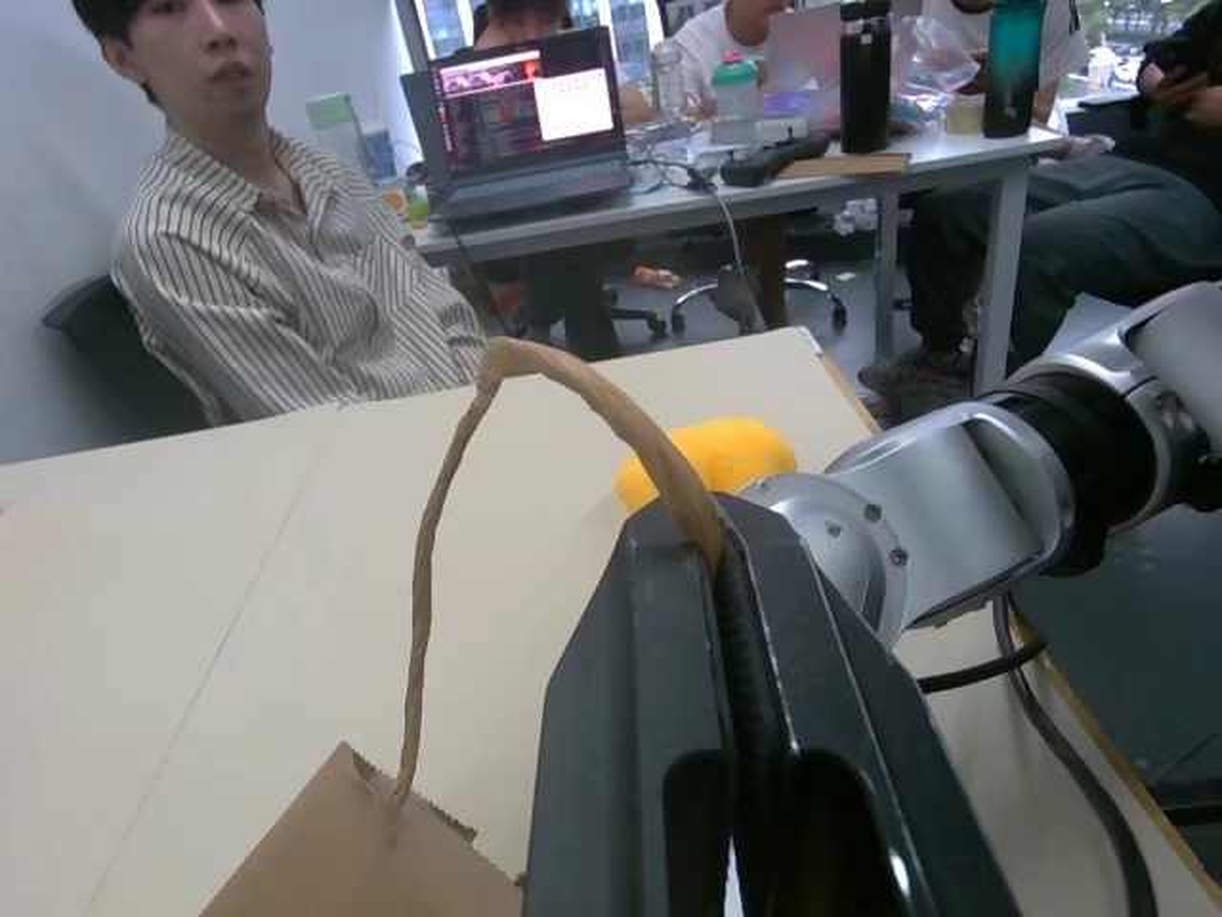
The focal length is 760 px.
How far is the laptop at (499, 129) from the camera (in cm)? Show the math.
Real size ≈ 36.8 cm
Opposite edges: (422, 146), (620, 105)
Apparent size = sqrt((620 - 422)^2 + (146 - 105)^2) = 202 px
Distance = focal length * real size / apparent size = 760 * 36.8 / 202 = 138.5 cm
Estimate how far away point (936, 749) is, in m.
0.06
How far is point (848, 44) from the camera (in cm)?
107.2
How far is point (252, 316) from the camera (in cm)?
85.4
